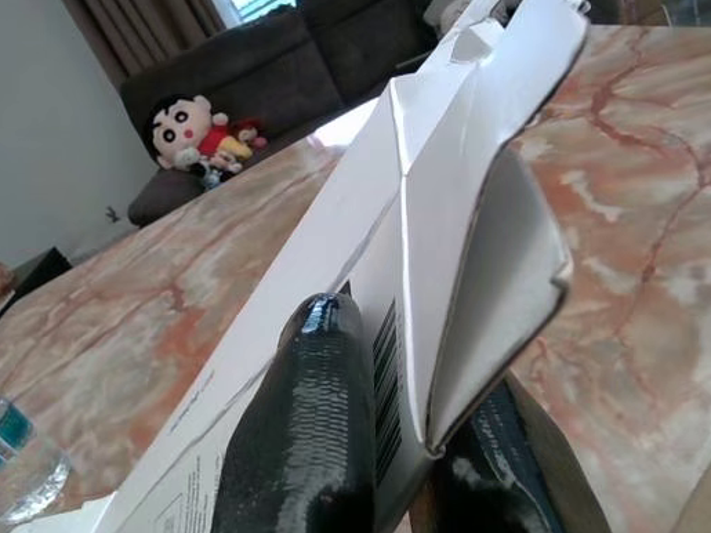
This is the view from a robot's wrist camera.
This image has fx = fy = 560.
Query: Which has more distance from the camera: the surface at x=708, y=297 or the surface at x=35, y=497? Answer in a sentence.
Result: The surface at x=35, y=497 is further away.
Query: What's the depth of the surface at x=7, y=467 in this frame? A rough figure will do. Tell me briefly.
Result: Roughly 13 inches from the viewpoint.
Query: Has the surface at x=649, y=369 got more than 4 inches of space between it and the camera? Answer yes or no.
Result: Yes
Query: Say the depth of the surface at x=591, y=315. A rough figure will do. Answer in a sentence.
Result: I'd estimate 11 inches.
Query: Where along the depth axis is the surface at x=62, y=441, counting from the camera? A rough figure will do. Tell me briefly.
Result: Close to 16 inches.
Query: At what distance from the camera does the surface at x=592, y=287 appear? A rough figure will do. Tell me briefly.
Result: 11 inches.
Query: The surface at x=35, y=497 from the surface at x=62, y=441, distance? A rough figure will do. Tell me briefly.
Result: Looks like 3 inches.
